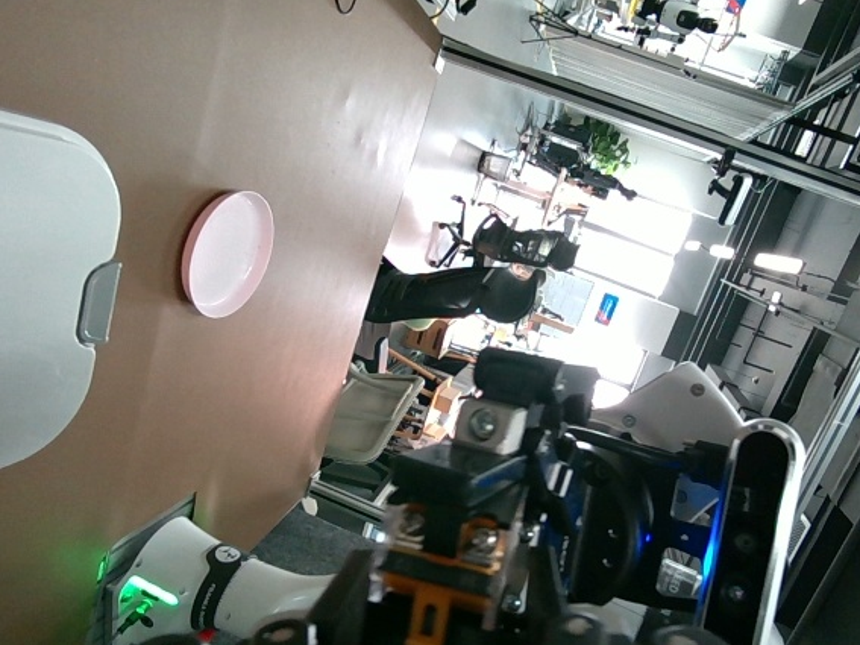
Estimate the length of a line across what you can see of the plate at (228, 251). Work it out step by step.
True span ≈ 18.4 cm
Edge pixels: (206, 314), (247, 191)
Span in pixels = √((247 - 206)² + (314 - 191)²) = 130 px
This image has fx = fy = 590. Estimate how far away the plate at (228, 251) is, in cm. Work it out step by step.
Depth = focal length × true span / span in pixels = 590 × 18.4 / 130 = 83.5 cm
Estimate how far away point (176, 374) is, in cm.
83.6
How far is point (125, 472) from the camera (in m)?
0.80
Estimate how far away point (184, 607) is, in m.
0.88
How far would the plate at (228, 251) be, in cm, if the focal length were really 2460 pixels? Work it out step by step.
Depth = focal length × true span / span in pixels = 2460 × 18.4 / 130 = 348.2 cm
